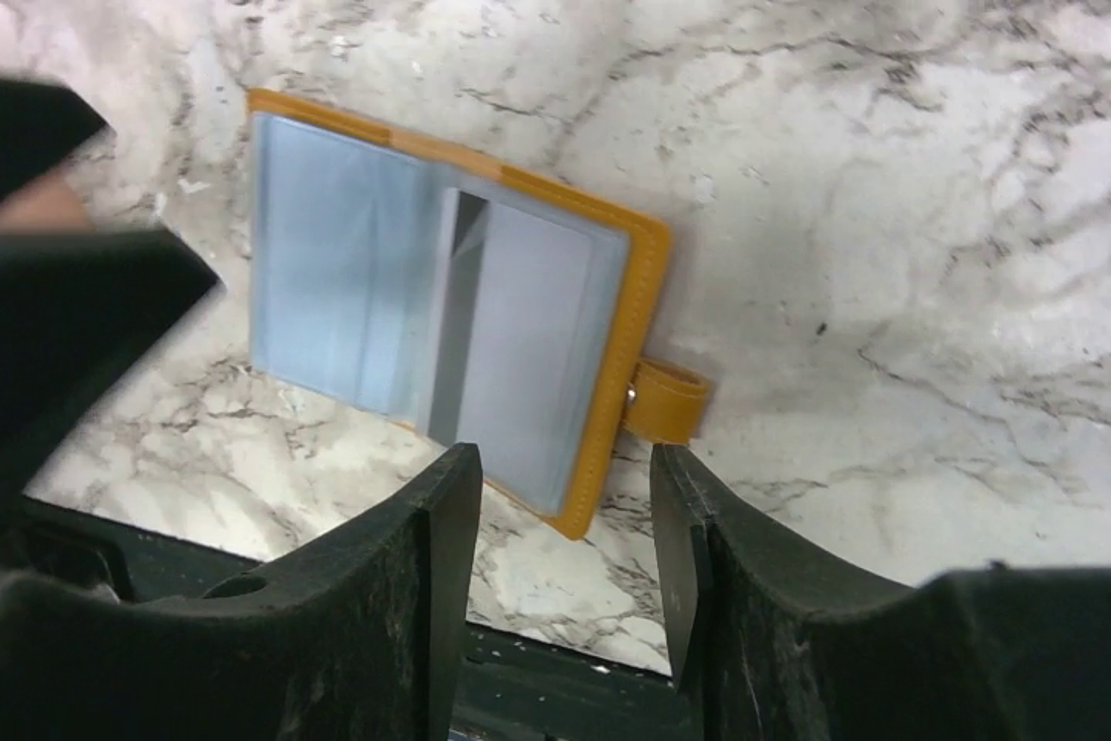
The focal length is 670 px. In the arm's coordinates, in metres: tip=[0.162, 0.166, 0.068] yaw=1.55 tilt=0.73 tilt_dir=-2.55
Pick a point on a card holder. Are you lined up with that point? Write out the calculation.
Card holder: pixel (459, 278)
Going straight down, the gripper lands at: (648, 394)
Gap right in the picture ~ -0.062 m
Gap up in the picture ~ 0.030 m
Picture right, in the arm's axes = (cos(yaw), sin(yaw)) = (cos(1.55), sin(1.55)) = (0.021, 1.000)
Picture up, in the arm's axes = (-sin(yaw), cos(yaw)) = (-1.000, 0.021)
Move = gap right * picture right + gap up * picture up = -0.062 * (0.021, 1.000) + 0.030 * (-1.000, 0.021) = (-0.031, -0.061) m
Goal = tip + move = (0.162, 0.166) + (-0.031, -0.061) = (0.131, 0.105) m
Distance to move = sqrt((-0.031)**2 + (-0.061)**2) = 0.068 m
Lined up (within 0.02 m)? 0.068 >= 0.02, so no
